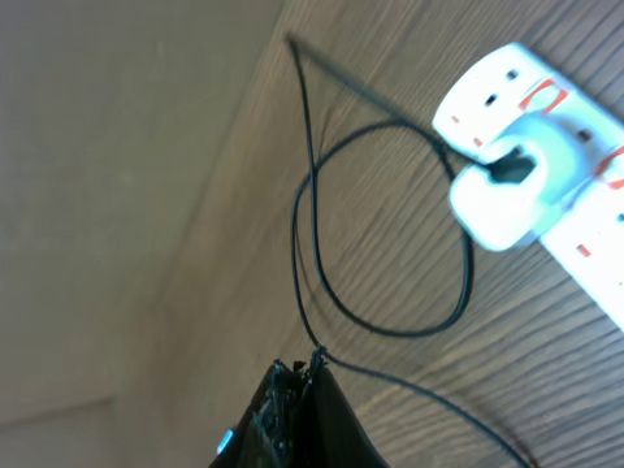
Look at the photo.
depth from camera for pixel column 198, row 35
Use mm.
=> 439
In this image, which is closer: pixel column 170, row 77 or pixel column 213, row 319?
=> pixel column 170, row 77
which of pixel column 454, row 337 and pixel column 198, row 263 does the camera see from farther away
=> pixel column 198, row 263
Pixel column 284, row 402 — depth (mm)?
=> 72
